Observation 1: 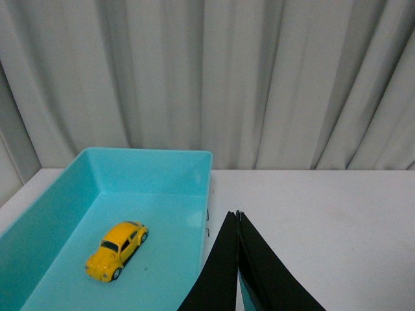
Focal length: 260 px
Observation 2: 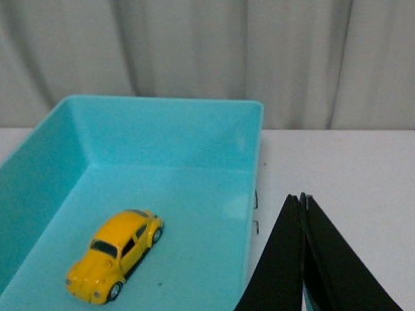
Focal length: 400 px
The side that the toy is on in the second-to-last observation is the left.
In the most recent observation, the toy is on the left.
